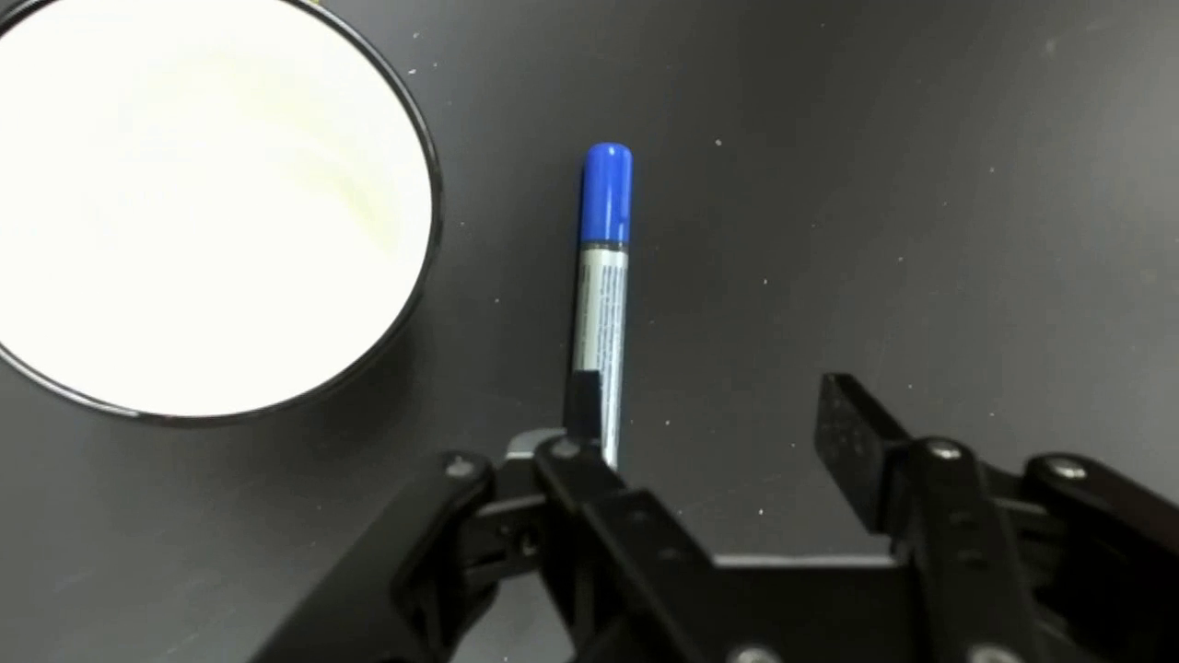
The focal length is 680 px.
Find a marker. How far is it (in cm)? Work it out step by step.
Position in the image: (600, 320)
Edges: (577, 303), (625, 306)
Span in the image = sqrt((625 - 577)^2 + (306 - 303)^2) = 48 px
Actual span ≈ 1.8 cm
Distance = focal length * actual span / span in the image = 680 * 1.8 / 48 = 25.5 cm
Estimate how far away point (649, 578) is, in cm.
8.4
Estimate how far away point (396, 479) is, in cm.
23.9
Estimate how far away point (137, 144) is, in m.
0.147
